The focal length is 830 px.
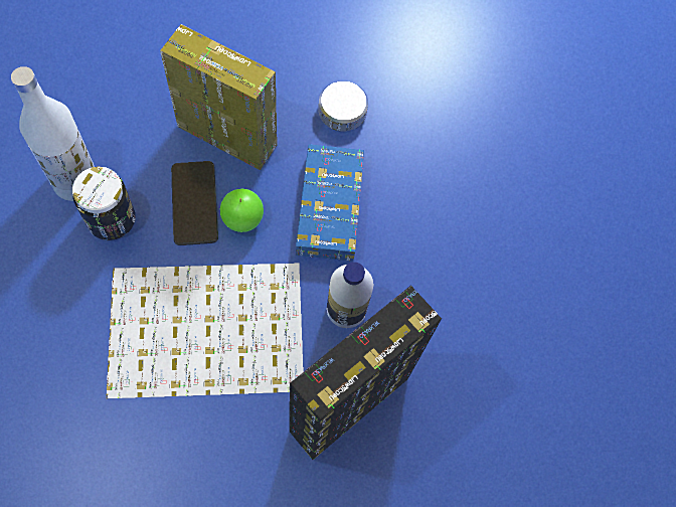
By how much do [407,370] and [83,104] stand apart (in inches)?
28.75

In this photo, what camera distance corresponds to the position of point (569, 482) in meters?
1.237

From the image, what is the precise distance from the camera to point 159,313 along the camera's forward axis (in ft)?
4.260

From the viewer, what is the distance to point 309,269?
1341 mm

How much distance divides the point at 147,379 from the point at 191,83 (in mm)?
455

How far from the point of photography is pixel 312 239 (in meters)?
1.319

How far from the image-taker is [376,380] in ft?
3.368

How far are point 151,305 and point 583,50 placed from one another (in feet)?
2.956

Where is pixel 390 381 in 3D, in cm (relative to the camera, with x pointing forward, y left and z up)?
(114.3, -7.2, -17.6)

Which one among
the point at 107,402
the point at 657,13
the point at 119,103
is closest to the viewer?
the point at 107,402

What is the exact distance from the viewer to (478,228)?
4.547 feet

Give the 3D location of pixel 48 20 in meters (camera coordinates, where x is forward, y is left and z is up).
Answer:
(1.496, 0.523, 0.421)

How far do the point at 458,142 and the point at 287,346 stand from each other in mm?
469

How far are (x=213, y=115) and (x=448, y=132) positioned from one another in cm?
41.2

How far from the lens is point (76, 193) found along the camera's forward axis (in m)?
1.243

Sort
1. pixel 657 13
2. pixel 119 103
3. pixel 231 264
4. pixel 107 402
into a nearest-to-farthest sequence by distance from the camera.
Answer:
pixel 107 402, pixel 231 264, pixel 119 103, pixel 657 13

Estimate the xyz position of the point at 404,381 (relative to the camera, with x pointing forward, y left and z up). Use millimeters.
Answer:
(1276, -102, -196)

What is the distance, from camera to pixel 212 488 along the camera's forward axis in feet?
3.947

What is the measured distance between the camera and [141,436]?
4.020 ft

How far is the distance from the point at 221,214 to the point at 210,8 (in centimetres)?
44.0

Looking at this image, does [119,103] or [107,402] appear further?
[119,103]
